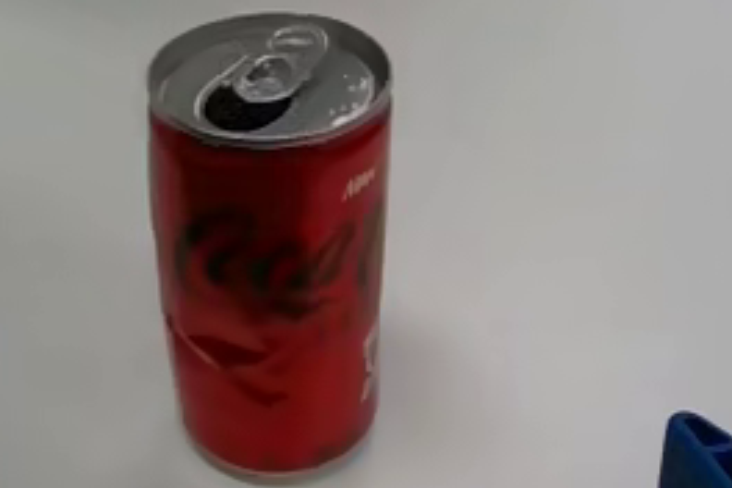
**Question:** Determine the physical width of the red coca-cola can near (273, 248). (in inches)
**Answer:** 2.0 in

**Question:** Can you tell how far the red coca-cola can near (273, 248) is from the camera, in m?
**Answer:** 0.224 m

